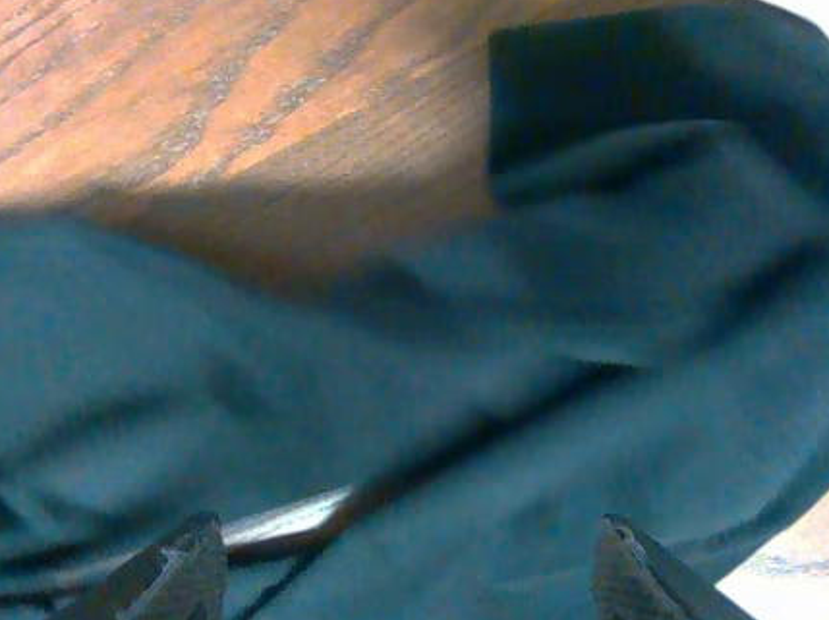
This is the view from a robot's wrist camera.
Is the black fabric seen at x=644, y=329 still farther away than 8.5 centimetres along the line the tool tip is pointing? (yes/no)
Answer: Yes.
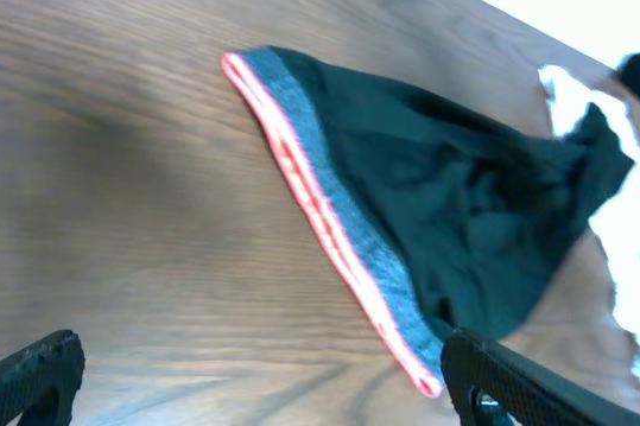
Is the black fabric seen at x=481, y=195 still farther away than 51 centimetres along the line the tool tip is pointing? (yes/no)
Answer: No.
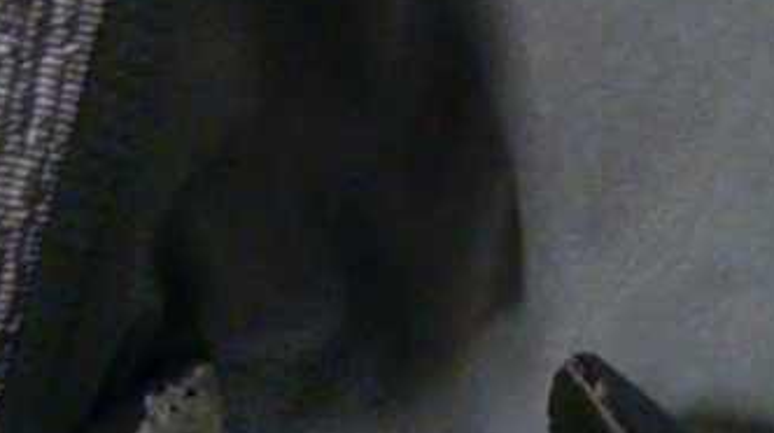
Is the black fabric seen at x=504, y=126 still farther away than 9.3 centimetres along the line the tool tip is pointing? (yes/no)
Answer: No.
